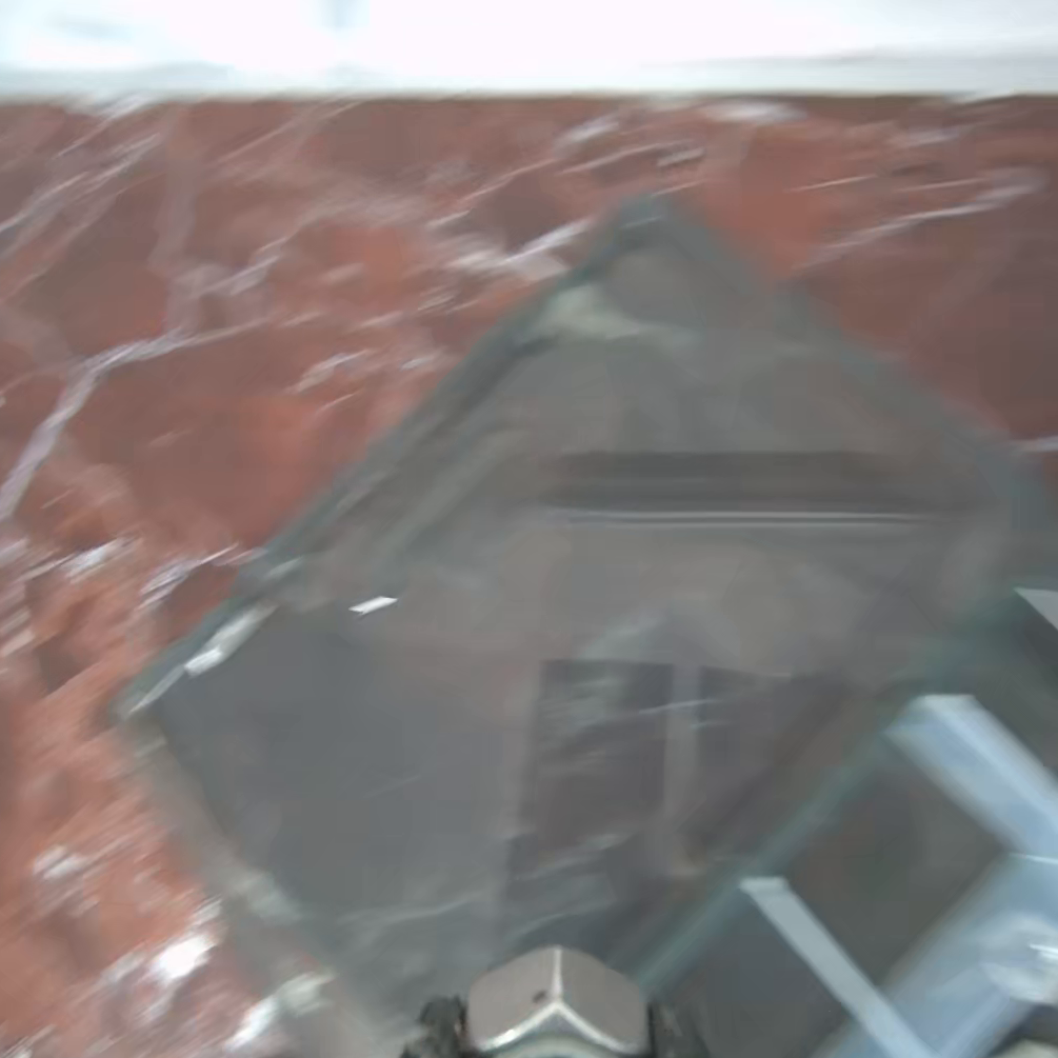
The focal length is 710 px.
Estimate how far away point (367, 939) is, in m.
0.273
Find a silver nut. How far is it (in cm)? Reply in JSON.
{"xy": [554, 994], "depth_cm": 8.6}
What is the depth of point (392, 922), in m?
0.273
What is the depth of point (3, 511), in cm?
32.6
